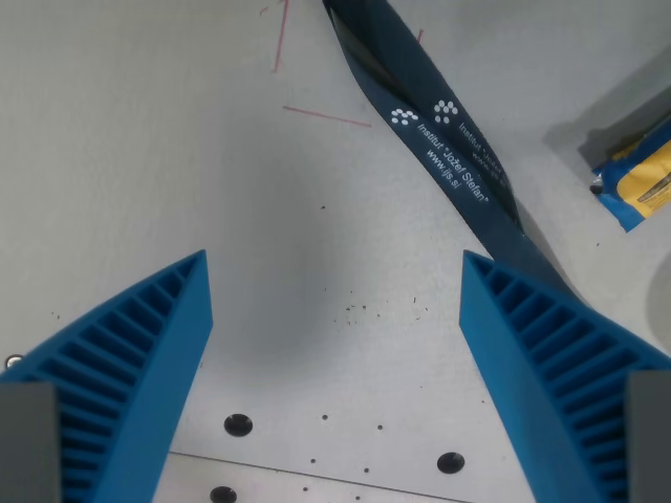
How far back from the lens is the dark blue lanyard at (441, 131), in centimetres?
Roughly 31.7cm.
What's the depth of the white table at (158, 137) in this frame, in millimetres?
About 324mm from the camera.
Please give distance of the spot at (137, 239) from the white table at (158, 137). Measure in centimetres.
approx 5.9cm
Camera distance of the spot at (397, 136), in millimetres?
Maybe 325mm.
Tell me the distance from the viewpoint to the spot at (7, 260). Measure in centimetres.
The depth is 35.4cm.
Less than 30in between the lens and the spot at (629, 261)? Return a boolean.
true
